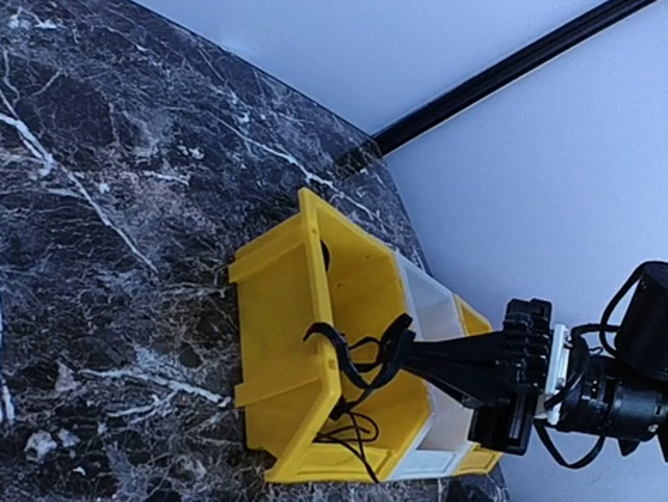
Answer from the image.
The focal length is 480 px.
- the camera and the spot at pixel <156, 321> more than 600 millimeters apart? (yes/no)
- No.
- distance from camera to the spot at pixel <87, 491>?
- 18.2 centimeters.
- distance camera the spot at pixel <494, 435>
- 29.1 centimeters.
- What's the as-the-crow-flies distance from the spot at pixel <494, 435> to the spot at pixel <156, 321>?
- 22.6 centimeters.
